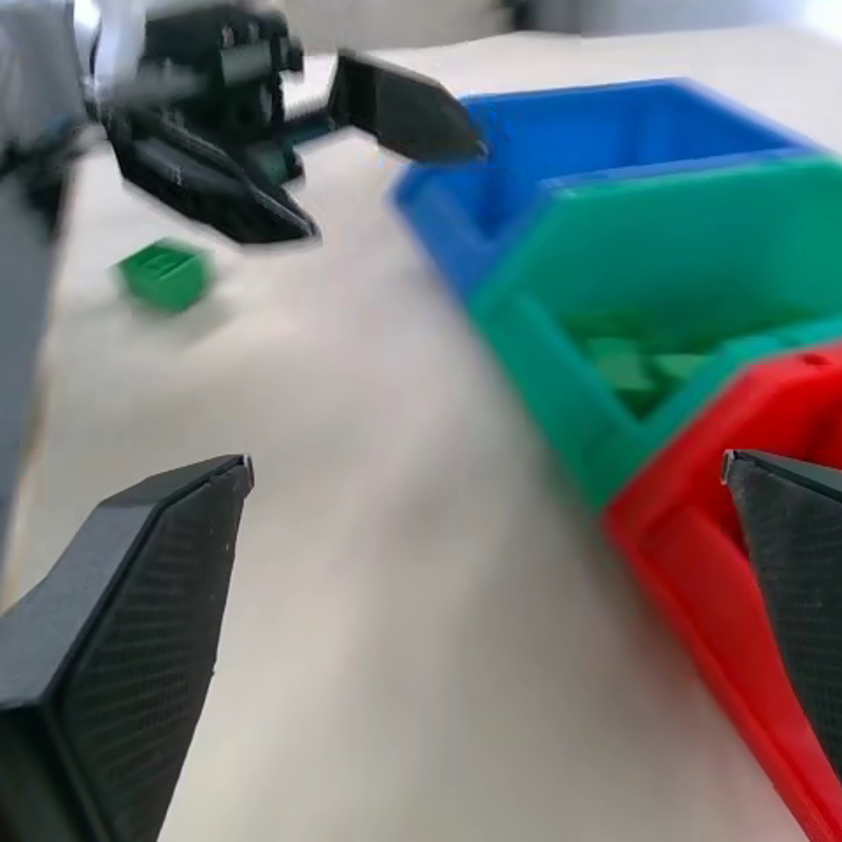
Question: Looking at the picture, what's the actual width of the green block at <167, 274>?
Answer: 4.4 centimetres

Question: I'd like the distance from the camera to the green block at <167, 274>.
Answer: 34.3 centimetres

